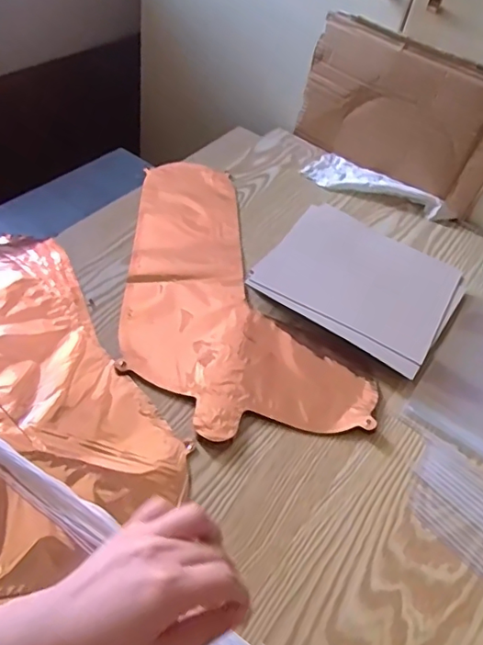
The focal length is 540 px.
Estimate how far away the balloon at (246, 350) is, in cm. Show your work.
Opposite edges: (146, 170), (333, 434)
Real size: about 36.0 cm
Apparent size = sqrt((333 - 146)^2 + (434 - 170)^2) = 324 px
Depth = focal length * real size / apparent size = 540 * 36.0 / 324 = 60.0 cm
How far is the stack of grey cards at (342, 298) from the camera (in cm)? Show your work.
Opposite edges: (282, 238), (441, 332)
Real size: about 20.7 cm
Apparent size = sqrt((441 - 282)^2 + (332 - 238)^2) = 185 px
Depth = focal length * real size / apparent size = 540 * 20.7 / 185 = 60.4 cm
